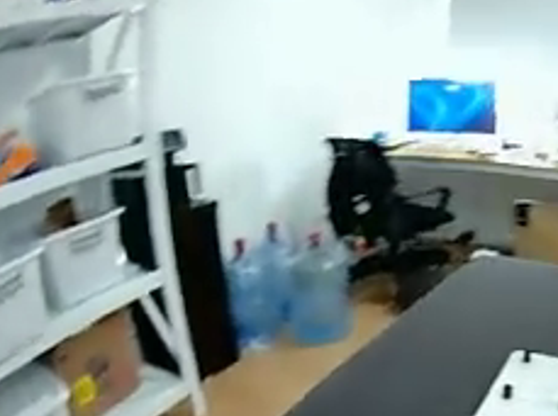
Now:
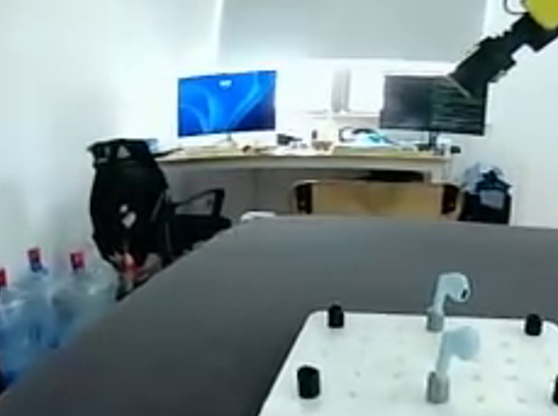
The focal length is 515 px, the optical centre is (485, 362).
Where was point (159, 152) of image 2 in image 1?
[389, 145]
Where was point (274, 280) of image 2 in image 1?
[496, 318]
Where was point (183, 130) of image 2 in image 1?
[413, 125]
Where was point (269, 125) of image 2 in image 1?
[492, 130]
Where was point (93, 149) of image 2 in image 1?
[329, 143]
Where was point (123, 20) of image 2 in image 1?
[349, 24]
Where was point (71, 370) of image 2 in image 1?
[376, 363]
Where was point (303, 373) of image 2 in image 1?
[505, 387]
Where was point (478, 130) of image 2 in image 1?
out of view
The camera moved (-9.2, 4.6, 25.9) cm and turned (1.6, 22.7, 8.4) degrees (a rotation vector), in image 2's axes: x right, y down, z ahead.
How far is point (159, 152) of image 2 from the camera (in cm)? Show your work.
In image 1: (389, 145)
Lens distortion: too large to triangulate
Depth ≈ 197.4 cm
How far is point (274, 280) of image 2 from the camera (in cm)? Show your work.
In image 1: (496, 318)
Lens distortion: too large to triangulate
Depth ≈ 39.2 cm
